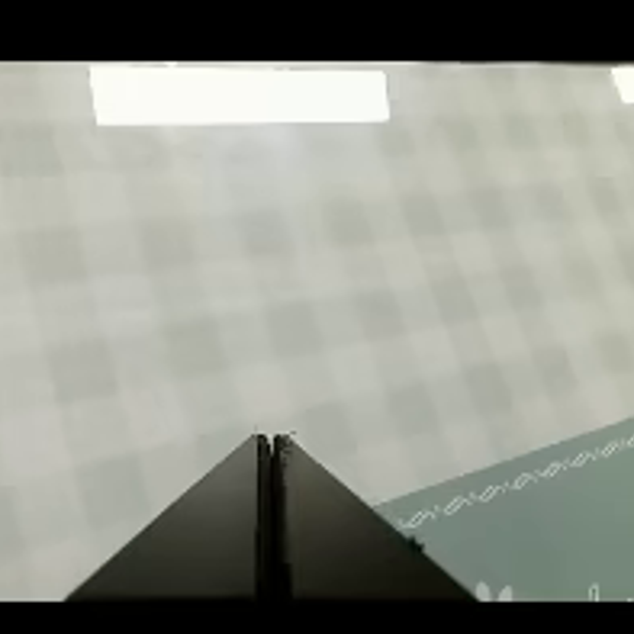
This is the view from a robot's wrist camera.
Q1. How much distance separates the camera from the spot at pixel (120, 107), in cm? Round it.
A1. 55

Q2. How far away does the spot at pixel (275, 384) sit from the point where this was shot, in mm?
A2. 531

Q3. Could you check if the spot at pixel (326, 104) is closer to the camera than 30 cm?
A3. No.

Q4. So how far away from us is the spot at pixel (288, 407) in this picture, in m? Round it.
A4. 0.53

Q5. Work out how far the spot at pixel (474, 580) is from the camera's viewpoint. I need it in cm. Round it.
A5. 55

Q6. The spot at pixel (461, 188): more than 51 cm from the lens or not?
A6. Yes.

